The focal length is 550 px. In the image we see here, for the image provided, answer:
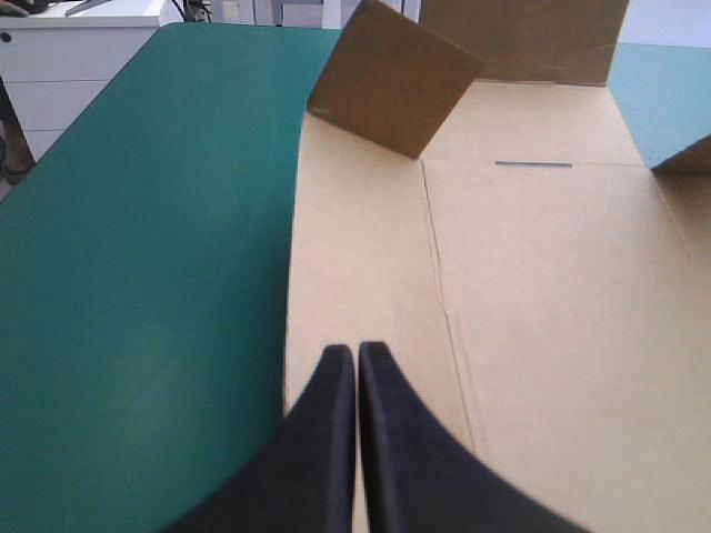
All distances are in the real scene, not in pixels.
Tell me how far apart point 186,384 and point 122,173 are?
9.09 inches

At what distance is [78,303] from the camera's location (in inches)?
14.16

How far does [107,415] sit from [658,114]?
56.8 centimetres

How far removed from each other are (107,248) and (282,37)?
16.13 inches

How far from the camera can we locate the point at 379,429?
84mm

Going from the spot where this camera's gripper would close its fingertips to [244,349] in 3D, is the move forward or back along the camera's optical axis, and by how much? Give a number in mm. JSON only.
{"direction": "forward", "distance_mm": 215}

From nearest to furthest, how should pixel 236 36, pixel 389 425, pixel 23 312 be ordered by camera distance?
pixel 389 425 < pixel 23 312 < pixel 236 36

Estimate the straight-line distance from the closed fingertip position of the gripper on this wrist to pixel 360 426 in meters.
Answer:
0.02

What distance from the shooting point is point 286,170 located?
1.574 ft

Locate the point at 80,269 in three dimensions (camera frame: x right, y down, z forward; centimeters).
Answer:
(-18.7, 2.1, 38.3)

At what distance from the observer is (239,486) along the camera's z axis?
69mm

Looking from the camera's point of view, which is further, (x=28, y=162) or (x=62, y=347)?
(x=28, y=162)

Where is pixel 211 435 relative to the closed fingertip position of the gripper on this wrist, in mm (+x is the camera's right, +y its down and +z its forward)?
(-75, 73, 172)

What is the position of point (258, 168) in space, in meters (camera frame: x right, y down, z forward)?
(-0.081, -0.062, 0.482)

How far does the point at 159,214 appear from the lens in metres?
0.43

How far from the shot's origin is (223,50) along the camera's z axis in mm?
667

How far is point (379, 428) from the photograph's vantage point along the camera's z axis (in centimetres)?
8.4

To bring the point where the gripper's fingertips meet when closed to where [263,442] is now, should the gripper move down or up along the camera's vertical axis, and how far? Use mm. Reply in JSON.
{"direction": "down", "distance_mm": 76}

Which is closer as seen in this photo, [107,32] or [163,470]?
[163,470]

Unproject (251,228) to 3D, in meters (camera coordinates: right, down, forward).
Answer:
(-0.076, -0.008, 0.420)

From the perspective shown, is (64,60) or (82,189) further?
(64,60)

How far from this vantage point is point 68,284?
1.221 ft

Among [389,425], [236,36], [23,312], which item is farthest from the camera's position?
[236,36]

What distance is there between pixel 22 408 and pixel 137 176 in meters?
0.22

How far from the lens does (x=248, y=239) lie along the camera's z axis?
41.0 centimetres

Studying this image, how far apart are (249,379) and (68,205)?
228mm

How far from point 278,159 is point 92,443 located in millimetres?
280
